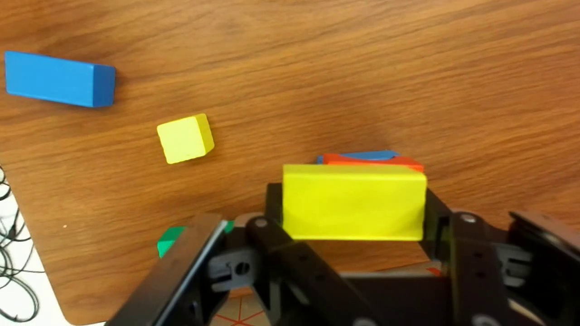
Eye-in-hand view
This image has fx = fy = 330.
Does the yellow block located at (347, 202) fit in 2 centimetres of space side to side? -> No.
